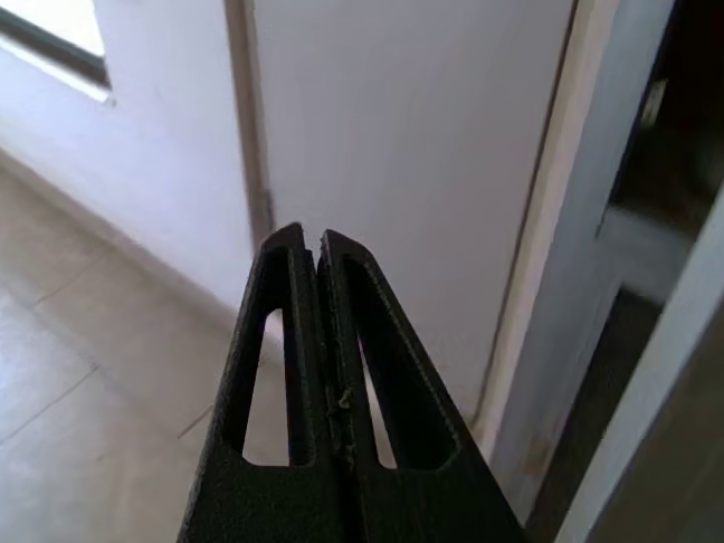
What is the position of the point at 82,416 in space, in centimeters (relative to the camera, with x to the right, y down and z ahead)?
(-64.8, 33.6, 160.9)

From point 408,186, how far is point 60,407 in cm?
100.5

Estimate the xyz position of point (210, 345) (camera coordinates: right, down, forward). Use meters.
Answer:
(-0.367, 0.180, 1.726)

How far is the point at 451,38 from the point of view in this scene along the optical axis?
954 millimetres

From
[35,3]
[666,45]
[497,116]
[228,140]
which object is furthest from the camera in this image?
[35,3]

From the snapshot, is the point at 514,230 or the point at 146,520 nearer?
the point at 514,230

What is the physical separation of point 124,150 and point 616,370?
49.70 inches

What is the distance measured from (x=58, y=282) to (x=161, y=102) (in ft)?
2.357

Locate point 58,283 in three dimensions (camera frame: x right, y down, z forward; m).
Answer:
(-0.827, 0.032, 1.887)

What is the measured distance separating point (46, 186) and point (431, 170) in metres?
1.499

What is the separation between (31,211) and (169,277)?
55.8cm

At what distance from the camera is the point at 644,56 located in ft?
1.920

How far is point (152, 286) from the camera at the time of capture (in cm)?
187.1

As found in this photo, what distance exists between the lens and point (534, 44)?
34.97 inches

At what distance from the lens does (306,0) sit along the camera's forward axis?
3.515 ft

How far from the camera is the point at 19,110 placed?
1977mm

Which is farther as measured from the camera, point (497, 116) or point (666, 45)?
point (497, 116)

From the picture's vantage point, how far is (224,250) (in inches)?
64.54

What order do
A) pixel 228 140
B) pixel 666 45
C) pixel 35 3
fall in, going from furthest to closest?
pixel 35 3
pixel 228 140
pixel 666 45

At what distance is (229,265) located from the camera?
1659 millimetres

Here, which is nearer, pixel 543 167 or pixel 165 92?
pixel 543 167

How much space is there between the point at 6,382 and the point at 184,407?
1.543 ft

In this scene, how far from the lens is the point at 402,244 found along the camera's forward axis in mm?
1273
